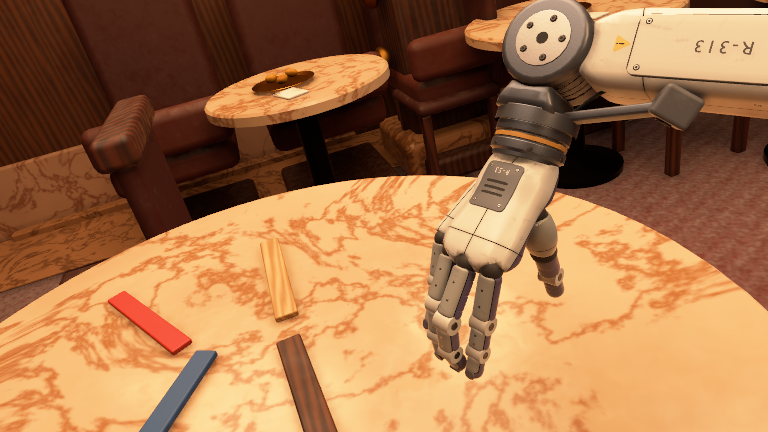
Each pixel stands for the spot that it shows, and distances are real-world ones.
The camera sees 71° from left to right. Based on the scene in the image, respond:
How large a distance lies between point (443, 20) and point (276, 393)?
2.357 metres

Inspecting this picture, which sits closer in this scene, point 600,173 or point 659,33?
point 659,33

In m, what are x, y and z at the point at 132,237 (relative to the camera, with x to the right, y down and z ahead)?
(-1.386, 0.119, 2.956)

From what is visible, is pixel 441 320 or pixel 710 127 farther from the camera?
pixel 710 127

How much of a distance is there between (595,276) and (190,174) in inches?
80.62

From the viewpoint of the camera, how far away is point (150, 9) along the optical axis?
8.464ft

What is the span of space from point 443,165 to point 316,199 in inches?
67.67

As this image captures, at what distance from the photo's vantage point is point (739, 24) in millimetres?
329

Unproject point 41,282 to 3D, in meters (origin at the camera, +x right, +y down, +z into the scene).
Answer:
(-1.753, 0.340, 2.746)

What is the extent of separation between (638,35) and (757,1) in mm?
2349

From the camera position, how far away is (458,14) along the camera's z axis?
104.47 inches

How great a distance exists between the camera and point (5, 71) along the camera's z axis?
9.708 ft

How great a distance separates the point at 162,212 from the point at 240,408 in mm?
915

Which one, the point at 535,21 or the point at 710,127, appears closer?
the point at 535,21

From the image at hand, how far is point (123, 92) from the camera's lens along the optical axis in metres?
2.693

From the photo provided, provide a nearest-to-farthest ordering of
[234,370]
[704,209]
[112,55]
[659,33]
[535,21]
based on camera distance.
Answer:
[659,33]
[535,21]
[234,370]
[704,209]
[112,55]

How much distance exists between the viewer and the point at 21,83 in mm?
3004

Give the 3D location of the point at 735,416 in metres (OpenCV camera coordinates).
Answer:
(0.328, 0.187, 0.501)

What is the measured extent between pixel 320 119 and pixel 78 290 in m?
1.622

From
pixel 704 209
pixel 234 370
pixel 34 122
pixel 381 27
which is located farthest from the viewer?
pixel 34 122

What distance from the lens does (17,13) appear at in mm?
2868

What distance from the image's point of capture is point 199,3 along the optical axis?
122.07 inches

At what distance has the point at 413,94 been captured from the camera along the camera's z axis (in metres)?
2.629
